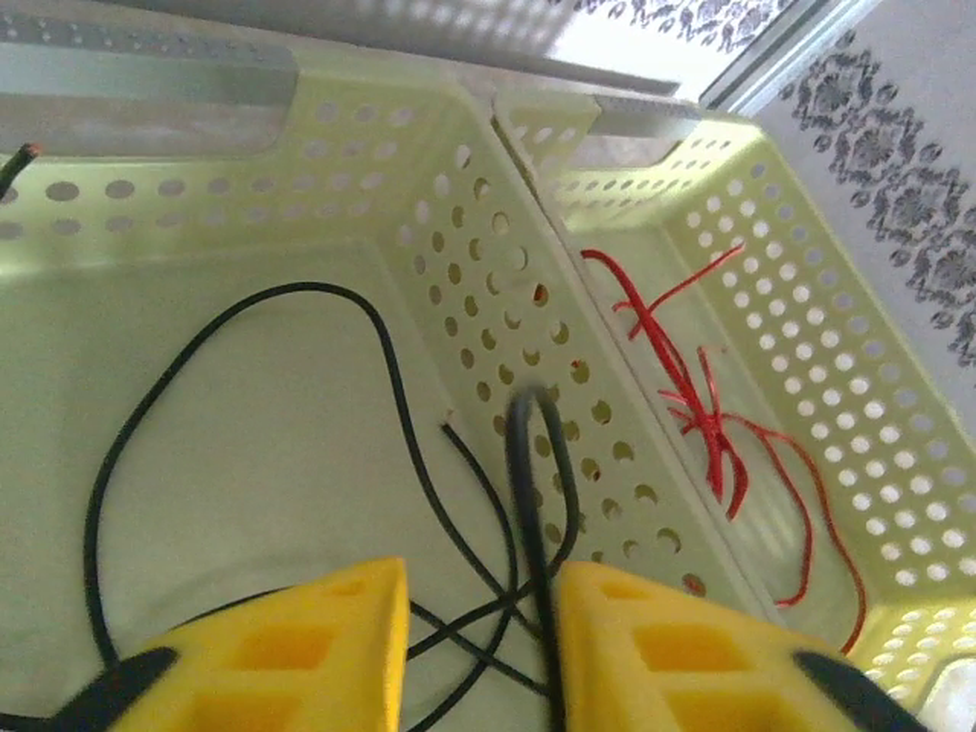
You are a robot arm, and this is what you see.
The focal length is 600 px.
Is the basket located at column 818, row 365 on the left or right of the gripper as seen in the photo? Right.
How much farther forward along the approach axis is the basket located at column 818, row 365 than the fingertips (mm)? 241 millimetres.
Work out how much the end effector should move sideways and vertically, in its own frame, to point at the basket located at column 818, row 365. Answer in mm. Right by 193 millimetres and down by 75 millimetres.
